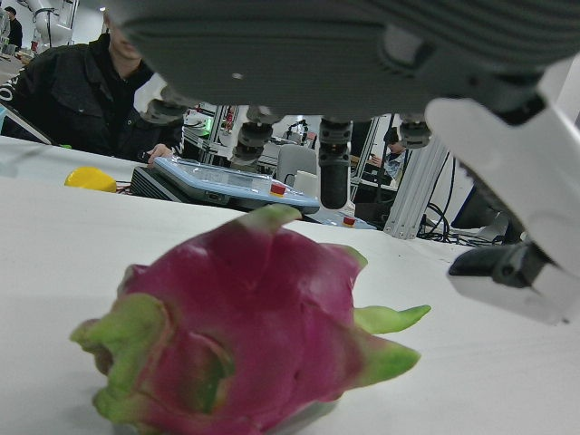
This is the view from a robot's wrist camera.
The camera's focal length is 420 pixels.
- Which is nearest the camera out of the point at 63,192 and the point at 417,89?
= point at 417,89
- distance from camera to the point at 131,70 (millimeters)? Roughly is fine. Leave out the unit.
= 1408
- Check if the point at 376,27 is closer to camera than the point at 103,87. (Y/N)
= Y
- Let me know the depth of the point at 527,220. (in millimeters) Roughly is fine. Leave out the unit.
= 87
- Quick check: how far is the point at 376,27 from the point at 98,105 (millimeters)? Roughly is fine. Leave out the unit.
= 1453
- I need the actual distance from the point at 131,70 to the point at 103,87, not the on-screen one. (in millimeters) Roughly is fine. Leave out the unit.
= 115
